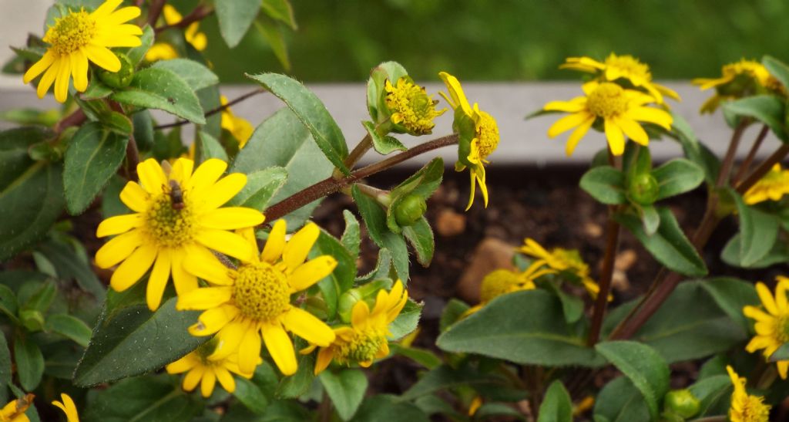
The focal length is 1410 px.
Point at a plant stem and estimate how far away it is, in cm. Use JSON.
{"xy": [350, 180], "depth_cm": 22.1}
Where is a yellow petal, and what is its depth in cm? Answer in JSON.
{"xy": [307, 327], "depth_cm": 19.9}
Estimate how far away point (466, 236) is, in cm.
36.7
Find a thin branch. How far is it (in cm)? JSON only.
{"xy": [216, 109], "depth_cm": 27.6}
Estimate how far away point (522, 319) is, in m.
0.278
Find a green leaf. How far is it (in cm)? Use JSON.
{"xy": [520, 332], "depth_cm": 27.8}
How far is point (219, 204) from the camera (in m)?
0.200
